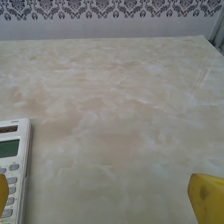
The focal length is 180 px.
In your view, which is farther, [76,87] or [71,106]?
[76,87]

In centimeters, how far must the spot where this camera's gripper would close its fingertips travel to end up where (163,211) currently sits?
10.2

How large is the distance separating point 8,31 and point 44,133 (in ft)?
1.051

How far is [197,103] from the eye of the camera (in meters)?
0.268

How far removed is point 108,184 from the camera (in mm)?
178

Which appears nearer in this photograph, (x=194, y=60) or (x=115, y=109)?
(x=115, y=109)

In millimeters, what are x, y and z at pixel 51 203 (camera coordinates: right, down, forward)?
(-55, 84, 162)

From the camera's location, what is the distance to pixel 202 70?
1.086 feet

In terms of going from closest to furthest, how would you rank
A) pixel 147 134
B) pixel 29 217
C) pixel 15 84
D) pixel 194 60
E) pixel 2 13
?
pixel 29 217 < pixel 147 134 < pixel 15 84 < pixel 194 60 < pixel 2 13

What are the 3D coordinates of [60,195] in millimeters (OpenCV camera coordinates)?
(-48, 78, 168)

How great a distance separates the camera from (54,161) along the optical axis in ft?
0.631

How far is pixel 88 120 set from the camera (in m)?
0.236

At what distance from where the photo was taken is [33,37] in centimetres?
41.8

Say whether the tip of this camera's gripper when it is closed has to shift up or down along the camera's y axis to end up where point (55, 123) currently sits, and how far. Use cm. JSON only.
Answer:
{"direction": "up", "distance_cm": 2.2}

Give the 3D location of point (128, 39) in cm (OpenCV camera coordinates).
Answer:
(3.6, -16.1, 41.1)

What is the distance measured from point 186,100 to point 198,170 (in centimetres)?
11.1

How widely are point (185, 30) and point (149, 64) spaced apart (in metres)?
0.182

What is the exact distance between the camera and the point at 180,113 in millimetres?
252

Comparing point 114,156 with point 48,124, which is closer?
point 114,156

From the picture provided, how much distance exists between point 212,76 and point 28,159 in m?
0.307

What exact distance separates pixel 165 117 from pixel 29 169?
0.176m

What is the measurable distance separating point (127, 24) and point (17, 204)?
0.408 m

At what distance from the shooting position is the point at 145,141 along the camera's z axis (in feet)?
0.713

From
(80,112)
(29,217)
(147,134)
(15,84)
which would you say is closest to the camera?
(29,217)

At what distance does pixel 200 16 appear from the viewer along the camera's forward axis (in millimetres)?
428

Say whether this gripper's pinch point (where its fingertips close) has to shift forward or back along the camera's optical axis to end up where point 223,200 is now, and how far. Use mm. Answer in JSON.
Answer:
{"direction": "back", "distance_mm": 20}

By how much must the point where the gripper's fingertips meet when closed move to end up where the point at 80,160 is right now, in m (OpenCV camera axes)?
(-0.027, 0.016, 0.102)
